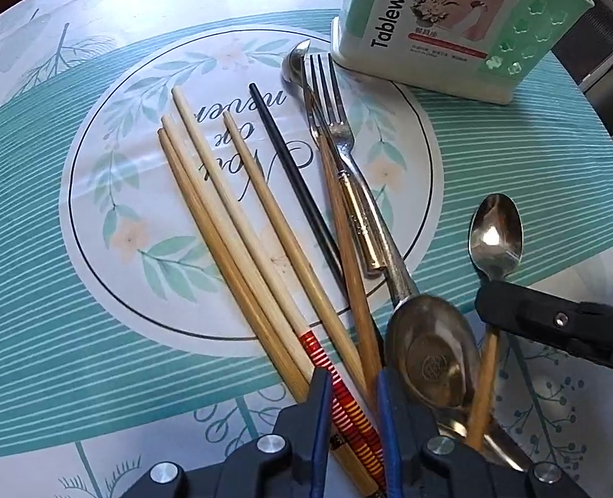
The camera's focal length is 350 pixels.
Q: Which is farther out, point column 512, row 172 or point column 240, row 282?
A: point column 512, row 172
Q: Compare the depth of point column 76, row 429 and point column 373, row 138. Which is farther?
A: point column 373, row 138
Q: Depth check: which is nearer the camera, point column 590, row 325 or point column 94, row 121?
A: point column 590, row 325
